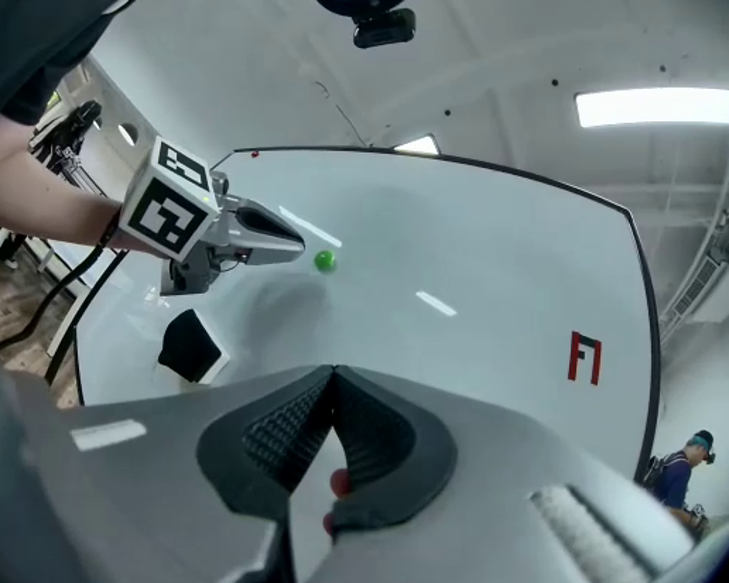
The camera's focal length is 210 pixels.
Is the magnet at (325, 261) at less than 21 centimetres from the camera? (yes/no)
no

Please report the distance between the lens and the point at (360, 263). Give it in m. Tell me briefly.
In this image, the depth of the point at (360, 263) is roughly 0.298 metres.

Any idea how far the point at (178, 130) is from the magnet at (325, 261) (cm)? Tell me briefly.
Taking depth into account, the point at (178, 130) and the magnet at (325, 261) are 359.8 centimetres apart.

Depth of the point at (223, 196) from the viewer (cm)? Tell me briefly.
The point at (223, 196) lies at roughly 18.4 centimetres from the camera.

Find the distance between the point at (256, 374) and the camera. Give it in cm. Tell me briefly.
From where the picture was taken, the point at (256, 374) is about 24.0 centimetres away.

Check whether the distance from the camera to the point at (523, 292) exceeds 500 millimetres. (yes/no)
no

